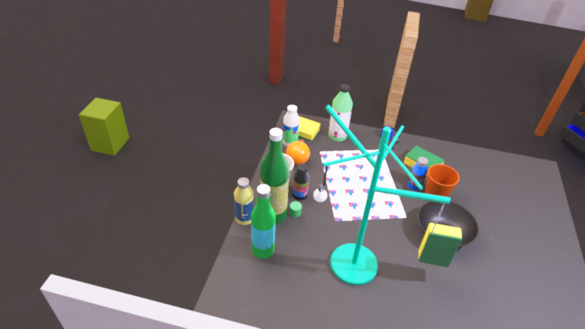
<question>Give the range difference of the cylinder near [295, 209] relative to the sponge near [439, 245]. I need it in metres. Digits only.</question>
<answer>0.21</answer>
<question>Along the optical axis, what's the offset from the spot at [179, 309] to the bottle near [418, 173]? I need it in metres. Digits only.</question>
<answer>0.85</answer>
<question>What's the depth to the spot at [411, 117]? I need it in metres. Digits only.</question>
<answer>2.87</answer>
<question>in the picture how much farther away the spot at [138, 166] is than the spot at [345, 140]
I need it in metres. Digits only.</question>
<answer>0.87</answer>
